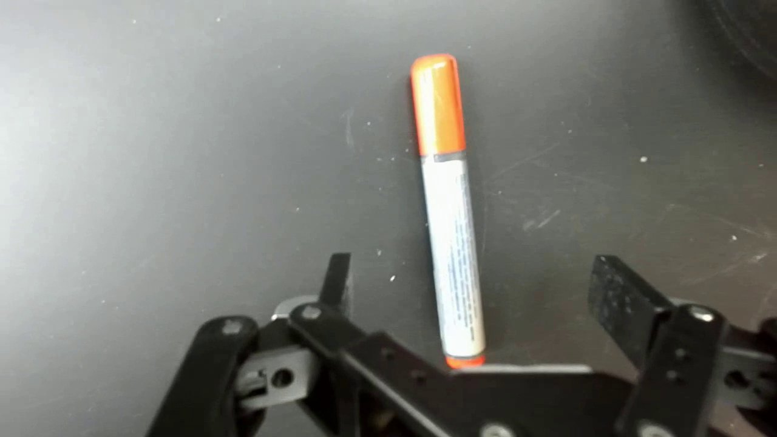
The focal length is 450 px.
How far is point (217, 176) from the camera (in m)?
0.19
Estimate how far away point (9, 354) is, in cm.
19.9
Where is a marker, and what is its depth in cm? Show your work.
Position in the image: (433, 70)
Opposite edges: (427, 213), (471, 208)
Apparent span = √((471 - 427)² + (213 - 208)²) = 44 px
Actual span ≈ 1.8 cm
Distance = focal length × actual span / apparent span = 450 × 1.8 / 44 = 18.4 cm
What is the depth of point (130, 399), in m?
0.21
